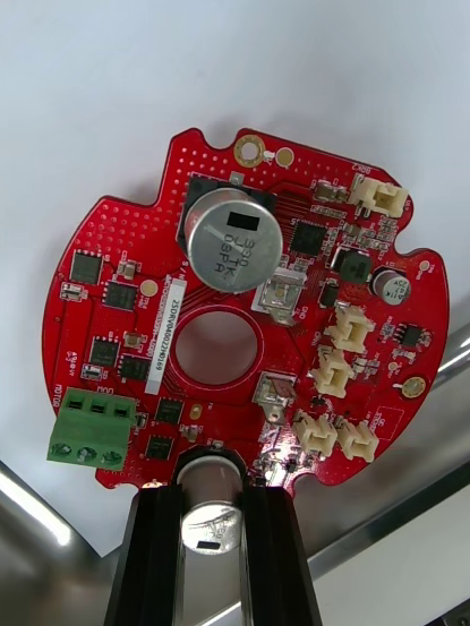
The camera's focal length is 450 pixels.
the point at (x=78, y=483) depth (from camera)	13.2 centimeters
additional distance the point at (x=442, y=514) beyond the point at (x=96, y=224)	10.4 centimeters
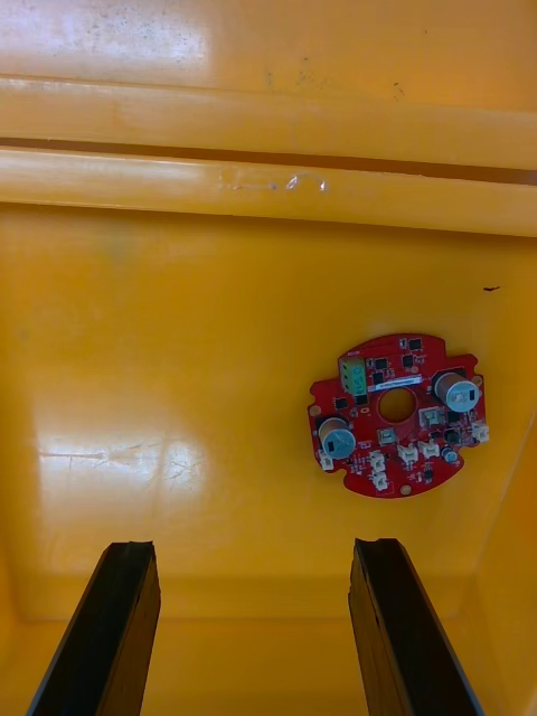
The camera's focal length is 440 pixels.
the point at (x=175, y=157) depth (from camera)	12.5 centimeters
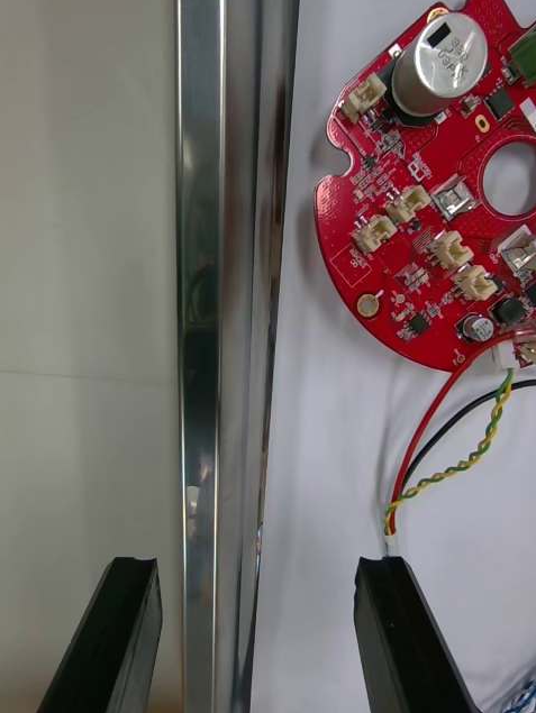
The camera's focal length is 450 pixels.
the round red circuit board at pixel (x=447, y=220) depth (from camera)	11.4 centimeters
